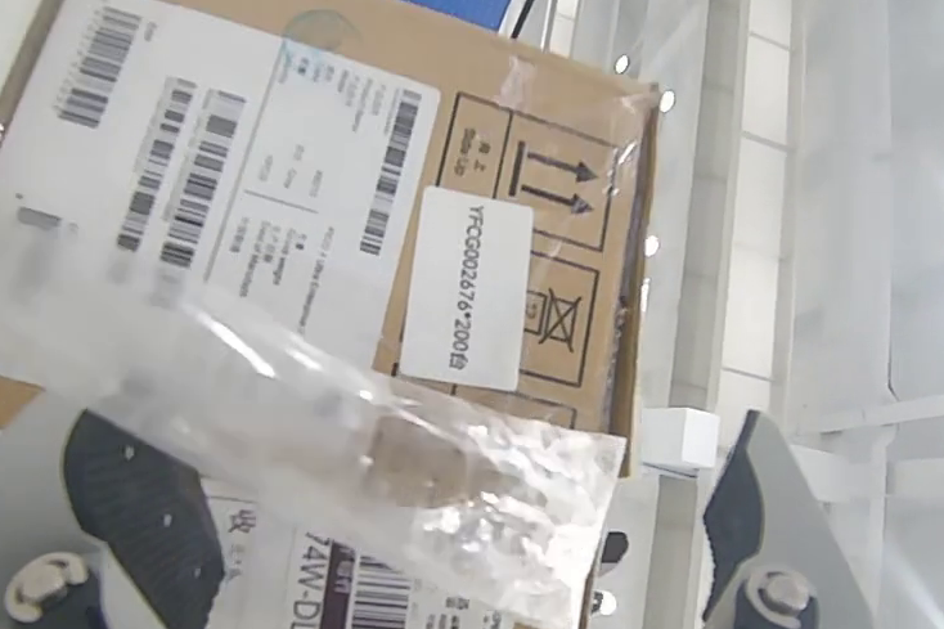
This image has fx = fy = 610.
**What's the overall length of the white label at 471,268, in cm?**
5.0 cm

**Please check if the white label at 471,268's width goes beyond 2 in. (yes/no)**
no

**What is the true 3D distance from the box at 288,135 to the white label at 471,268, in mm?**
56 mm

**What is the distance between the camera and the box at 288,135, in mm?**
151 mm

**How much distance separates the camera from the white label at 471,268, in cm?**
15.6 cm

